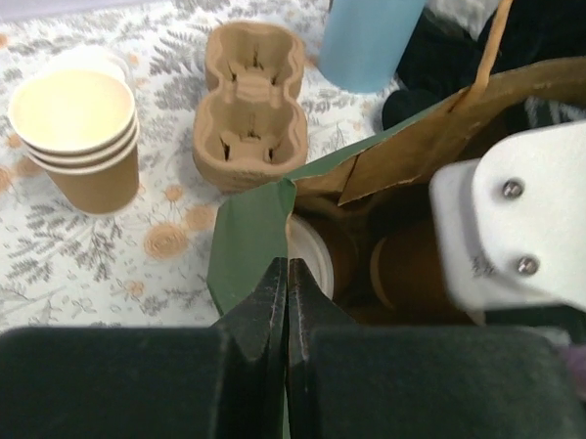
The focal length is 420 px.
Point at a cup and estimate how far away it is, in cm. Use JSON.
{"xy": [70, 111], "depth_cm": 32.1}
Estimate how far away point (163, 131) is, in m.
0.467
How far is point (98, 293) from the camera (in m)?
0.362
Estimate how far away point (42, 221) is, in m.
0.388
